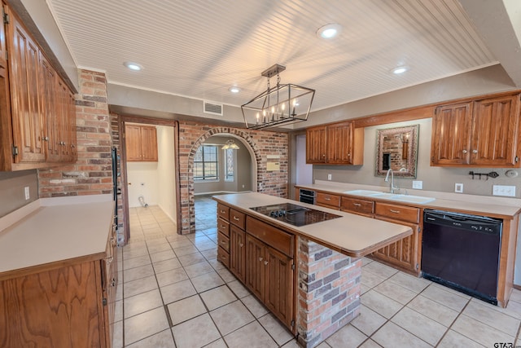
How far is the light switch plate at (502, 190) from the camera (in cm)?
241.8
